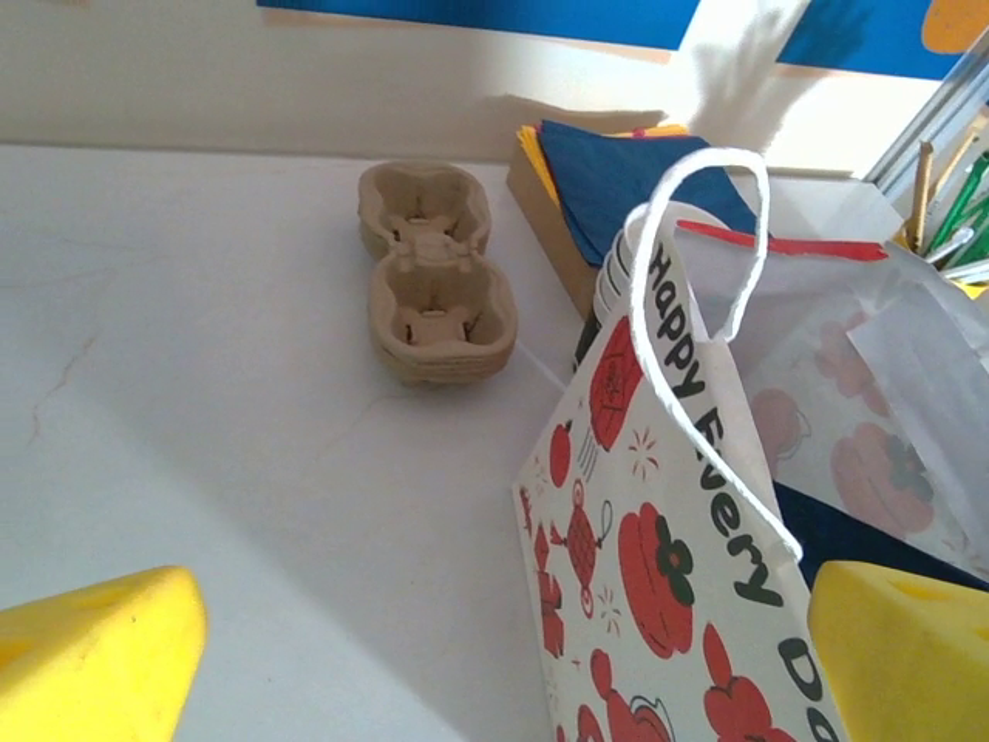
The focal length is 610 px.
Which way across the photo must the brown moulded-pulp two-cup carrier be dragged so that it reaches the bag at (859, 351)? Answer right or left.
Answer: right
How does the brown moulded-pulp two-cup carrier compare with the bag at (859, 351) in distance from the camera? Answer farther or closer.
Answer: farther
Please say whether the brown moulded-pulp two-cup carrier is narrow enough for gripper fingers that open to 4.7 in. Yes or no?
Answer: yes
